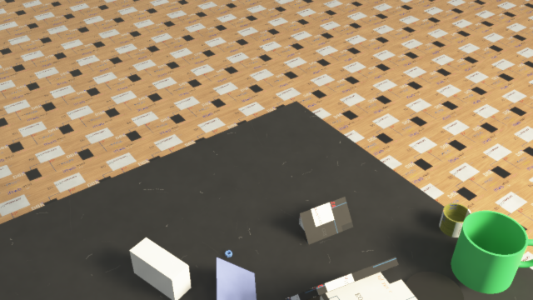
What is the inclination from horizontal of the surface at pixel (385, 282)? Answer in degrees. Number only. 0
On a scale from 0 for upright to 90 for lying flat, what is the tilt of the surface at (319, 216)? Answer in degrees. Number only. 37
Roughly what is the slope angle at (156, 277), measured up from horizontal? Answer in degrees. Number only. 90
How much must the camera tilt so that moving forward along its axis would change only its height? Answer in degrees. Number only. 52
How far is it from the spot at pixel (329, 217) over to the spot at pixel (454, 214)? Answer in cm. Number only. 21.6
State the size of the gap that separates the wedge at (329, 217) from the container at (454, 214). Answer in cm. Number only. 14.5
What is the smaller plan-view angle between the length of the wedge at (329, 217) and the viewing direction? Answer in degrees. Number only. 62
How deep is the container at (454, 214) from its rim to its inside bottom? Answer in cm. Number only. 2.6
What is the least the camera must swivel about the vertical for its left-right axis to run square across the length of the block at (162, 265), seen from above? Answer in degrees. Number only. 53
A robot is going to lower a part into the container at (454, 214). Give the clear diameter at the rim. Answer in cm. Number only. 4.1
